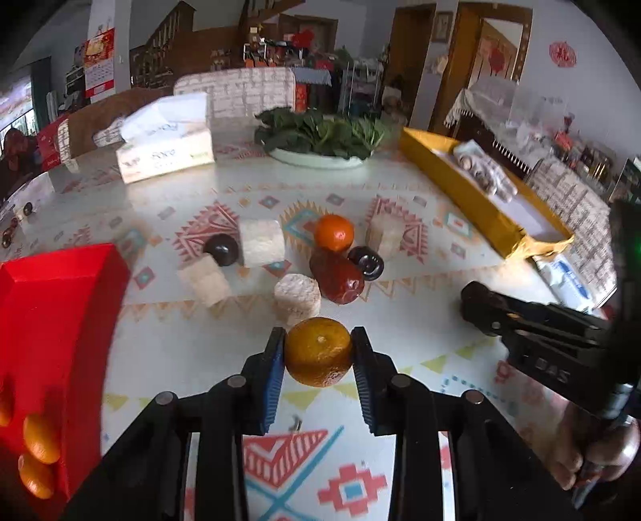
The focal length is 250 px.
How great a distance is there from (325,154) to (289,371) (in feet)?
0.88

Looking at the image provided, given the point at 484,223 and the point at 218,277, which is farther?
the point at 484,223

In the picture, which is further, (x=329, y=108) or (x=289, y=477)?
(x=329, y=108)

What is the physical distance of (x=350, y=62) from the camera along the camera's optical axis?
8.850ft

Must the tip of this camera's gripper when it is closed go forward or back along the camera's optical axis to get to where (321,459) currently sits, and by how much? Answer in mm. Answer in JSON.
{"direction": "back", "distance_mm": 28}

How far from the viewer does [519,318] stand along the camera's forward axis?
11.4 centimetres

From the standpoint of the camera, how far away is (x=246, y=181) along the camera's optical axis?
0.27 meters

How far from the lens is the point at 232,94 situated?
606 millimetres

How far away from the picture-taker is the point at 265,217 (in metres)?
0.23

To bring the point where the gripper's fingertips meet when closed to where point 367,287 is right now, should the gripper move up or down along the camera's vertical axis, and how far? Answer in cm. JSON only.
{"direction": "up", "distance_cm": 2.2}

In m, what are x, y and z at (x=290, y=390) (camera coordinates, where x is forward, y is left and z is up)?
(0.128, 0.017, -0.069)

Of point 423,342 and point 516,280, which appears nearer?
point 423,342

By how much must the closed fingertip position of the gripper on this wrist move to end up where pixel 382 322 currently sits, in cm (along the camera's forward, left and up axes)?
(3.5, -4.4, -0.1)

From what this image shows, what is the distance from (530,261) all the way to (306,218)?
300mm

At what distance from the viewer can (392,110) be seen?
2.80 meters

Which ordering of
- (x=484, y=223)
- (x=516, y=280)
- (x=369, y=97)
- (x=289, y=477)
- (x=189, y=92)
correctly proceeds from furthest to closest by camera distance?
(x=369, y=97) → (x=189, y=92) → (x=484, y=223) → (x=516, y=280) → (x=289, y=477)

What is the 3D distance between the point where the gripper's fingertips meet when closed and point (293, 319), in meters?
0.03

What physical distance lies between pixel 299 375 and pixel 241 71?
862 millimetres

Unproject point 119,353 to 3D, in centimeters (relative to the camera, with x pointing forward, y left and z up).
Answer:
(12.1, 13.7, -5.7)

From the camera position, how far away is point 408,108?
2582 mm

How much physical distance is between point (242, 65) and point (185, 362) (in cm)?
265.6

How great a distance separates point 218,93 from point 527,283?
0.89 metres

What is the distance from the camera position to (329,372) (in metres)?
0.10

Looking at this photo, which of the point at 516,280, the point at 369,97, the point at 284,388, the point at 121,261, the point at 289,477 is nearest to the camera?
the point at 289,477

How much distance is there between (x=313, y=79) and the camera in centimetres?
206.7

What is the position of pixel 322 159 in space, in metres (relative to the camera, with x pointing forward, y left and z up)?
(0.290, -0.004, 0.139)

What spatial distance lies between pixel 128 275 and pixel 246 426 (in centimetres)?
17.2
